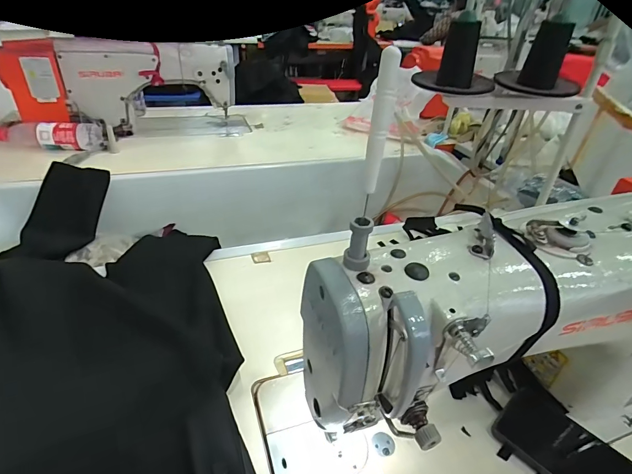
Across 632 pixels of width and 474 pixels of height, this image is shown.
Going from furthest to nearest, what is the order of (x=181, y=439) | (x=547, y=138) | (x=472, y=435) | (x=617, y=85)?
(x=547, y=138), (x=617, y=85), (x=472, y=435), (x=181, y=439)

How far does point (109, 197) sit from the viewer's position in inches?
31.93

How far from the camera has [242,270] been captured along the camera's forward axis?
1.910ft

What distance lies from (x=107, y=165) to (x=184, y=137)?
0.264 meters

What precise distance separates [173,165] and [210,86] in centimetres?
27.2

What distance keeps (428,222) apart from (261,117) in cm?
71.5

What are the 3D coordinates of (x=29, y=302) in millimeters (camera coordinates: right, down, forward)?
(-363, 83, 466)

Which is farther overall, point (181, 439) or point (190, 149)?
point (190, 149)

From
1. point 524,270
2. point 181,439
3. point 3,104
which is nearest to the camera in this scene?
point 524,270

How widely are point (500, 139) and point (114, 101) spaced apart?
1.003 metres

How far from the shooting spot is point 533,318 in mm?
268

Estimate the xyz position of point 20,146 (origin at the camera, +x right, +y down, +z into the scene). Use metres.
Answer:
(-0.699, -0.213, 0.871)

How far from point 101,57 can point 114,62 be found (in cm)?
3.1

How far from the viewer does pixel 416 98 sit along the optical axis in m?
1.172

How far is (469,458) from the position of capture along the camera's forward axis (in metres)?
0.375

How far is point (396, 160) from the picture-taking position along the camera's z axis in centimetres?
102.6

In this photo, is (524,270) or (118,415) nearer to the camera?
(524,270)

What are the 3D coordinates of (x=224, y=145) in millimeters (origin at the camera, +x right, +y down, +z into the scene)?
(-259, -259, 1041)

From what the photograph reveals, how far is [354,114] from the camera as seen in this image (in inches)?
47.48

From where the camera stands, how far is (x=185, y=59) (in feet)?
3.169

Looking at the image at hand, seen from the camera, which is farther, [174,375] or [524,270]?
[174,375]

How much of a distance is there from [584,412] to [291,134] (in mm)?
928

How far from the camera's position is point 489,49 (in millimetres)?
1174
